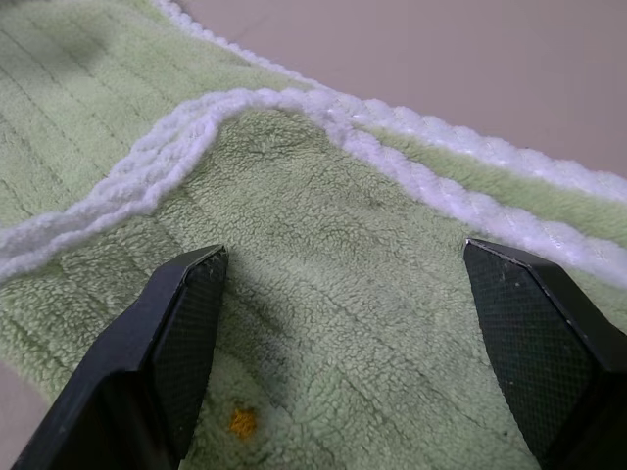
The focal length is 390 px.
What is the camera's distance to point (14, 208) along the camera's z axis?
0.10 m

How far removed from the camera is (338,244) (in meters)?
0.10

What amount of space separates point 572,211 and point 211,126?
0.344 feet

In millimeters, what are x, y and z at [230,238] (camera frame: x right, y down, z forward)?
(-20, 1, 102)

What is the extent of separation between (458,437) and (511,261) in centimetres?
3.6

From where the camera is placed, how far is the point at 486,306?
87 mm

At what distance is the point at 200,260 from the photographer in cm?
8.2

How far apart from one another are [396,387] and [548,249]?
0.178 ft

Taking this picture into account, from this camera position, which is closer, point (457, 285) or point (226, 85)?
point (457, 285)

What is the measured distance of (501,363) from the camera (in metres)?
0.08

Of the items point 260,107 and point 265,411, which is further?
point 260,107

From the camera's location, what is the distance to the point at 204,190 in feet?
0.36

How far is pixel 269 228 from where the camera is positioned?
10.4 cm

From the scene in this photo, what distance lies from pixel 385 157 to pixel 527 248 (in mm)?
46

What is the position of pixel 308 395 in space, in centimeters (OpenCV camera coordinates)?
(0.0, 3.4, 8.2)

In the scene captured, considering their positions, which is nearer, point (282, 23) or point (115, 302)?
point (115, 302)

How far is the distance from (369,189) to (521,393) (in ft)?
0.20

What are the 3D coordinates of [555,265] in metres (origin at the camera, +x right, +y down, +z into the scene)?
(0.048, 0.006, 0.074)

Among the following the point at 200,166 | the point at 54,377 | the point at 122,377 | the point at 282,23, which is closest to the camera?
the point at 122,377

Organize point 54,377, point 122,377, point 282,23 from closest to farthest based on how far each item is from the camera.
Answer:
point 122,377 < point 54,377 < point 282,23

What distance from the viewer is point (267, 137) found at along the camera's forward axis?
4.61 inches

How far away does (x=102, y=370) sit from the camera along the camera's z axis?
0.185 ft

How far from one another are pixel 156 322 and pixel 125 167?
0.223 feet
